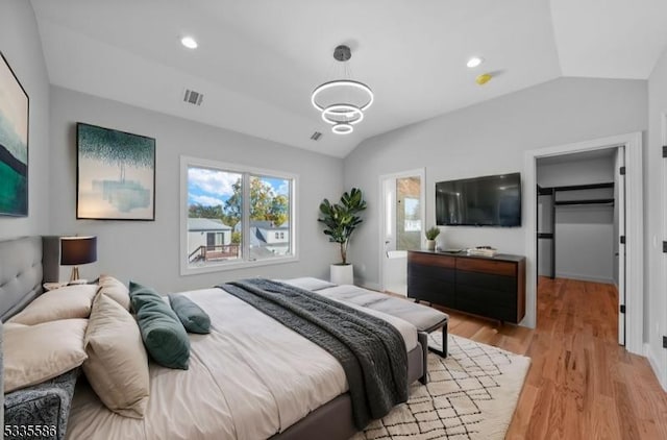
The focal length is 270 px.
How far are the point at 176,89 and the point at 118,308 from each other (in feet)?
9.46

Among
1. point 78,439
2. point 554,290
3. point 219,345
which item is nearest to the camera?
point 78,439

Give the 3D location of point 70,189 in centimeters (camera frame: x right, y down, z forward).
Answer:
(-288, -34, 295)

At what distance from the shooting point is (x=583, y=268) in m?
5.67

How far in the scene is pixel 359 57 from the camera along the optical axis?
2.90 m

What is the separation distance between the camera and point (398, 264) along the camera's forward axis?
5.34m

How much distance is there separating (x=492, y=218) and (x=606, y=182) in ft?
11.9

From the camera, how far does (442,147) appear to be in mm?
4281

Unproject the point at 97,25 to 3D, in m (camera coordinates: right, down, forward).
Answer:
(-2.17, -1.79, 2.48)

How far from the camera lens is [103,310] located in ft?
4.71

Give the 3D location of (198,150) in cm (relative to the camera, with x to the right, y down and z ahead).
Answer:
(-195, -100, 389)

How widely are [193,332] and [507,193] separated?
3848 mm

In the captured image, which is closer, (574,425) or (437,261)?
(574,425)

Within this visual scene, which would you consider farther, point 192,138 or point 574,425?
point 192,138

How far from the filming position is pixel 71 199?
116 inches

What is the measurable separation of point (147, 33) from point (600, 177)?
7.72m

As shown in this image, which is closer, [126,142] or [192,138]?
[126,142]

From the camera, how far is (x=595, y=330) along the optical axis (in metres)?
3.21

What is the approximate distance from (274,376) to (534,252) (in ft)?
11.5

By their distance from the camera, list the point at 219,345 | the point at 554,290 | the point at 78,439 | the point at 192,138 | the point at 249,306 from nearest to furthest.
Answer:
1. the point at 78,439
2. the point at 219,345
3. the point at 249,306
4. the point at 192,138
5. the point at 554,290

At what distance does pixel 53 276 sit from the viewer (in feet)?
7.57

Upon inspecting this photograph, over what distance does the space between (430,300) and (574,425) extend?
2.18 meters

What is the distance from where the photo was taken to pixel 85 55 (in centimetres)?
273
